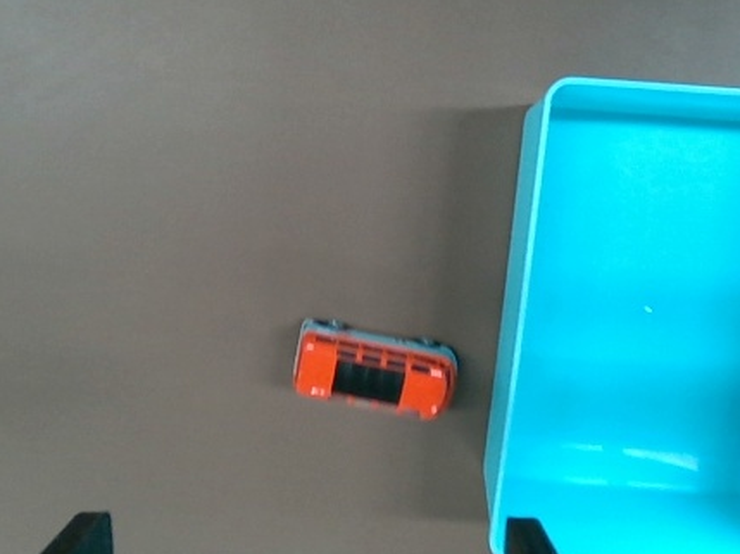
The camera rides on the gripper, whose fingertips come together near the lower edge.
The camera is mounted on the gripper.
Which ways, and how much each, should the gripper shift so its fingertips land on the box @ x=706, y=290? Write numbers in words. twenty-eight centimetres right, two centimetres up, thirty-five centimetres forward
